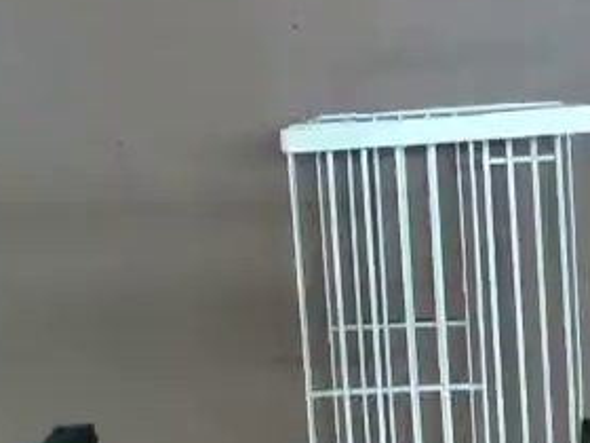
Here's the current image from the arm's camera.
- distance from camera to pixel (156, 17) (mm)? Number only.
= 598
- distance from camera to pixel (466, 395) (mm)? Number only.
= 612
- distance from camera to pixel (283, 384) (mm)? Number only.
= 628
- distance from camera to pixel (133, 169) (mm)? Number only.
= 618
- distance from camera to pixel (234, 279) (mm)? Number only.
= 620
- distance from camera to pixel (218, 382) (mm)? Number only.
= 634
